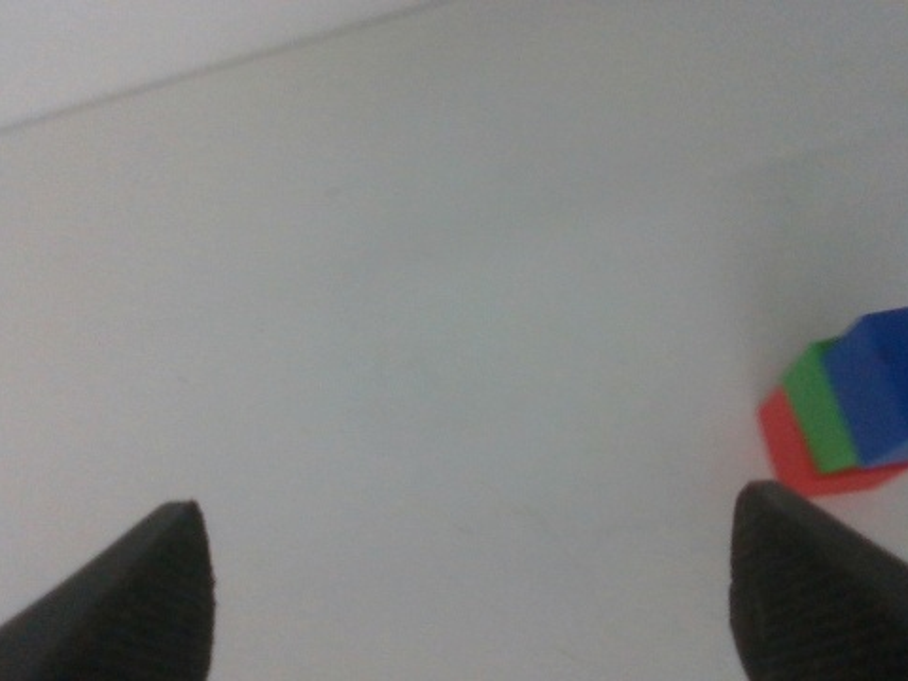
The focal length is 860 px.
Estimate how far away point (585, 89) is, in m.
0.571
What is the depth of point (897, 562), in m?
0.094
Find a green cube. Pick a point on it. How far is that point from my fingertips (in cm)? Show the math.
Where the fingertips would meet: at (478, 564), depth ≈ 11.9 cm
Green cube: at (804, 381), depth ≈ 40.0 cm
Ahead = object depth − fingertip depth = 40.0 − 11.9 = 28.1 cm
Right of the fingertips ≈ 16.1 cm
Down from the fingertips ≈ -1.2 cm
Straight-line distance = √(ahead² + right² + down²) = √(28.1² + 16.1² + (-1.2)²) = 32.4 cm
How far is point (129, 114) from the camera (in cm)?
59.6
